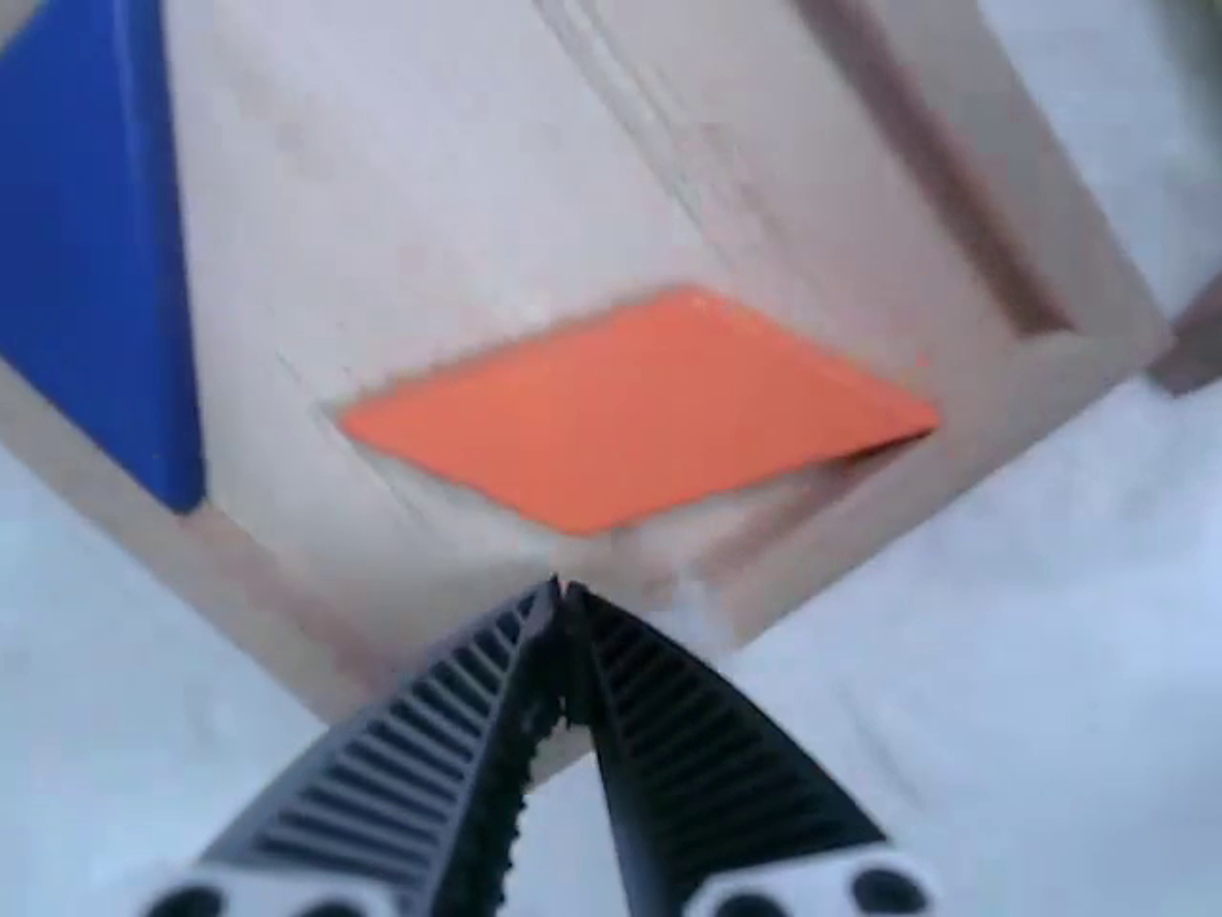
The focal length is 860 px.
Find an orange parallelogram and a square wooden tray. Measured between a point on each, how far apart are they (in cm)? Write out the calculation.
Orange parallelogram: pixel (640, 404), depth ≈ 11.9 cm
Square wooden tray: pixel (955, 170), depth ≈ 10.8 cm
Offset across the image ≈ 4.8 cm
Depth offset = 11.9 - 10.8 = 1.1 cm
Straight-line distance = √(offset across the image² + depth offset²) = √(4.8² + 1.1²) = 4.9 cm
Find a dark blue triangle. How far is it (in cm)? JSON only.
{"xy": [94, 232], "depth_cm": 11.0}
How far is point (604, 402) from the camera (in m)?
0.12
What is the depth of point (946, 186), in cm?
10.9
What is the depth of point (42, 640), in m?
0.14
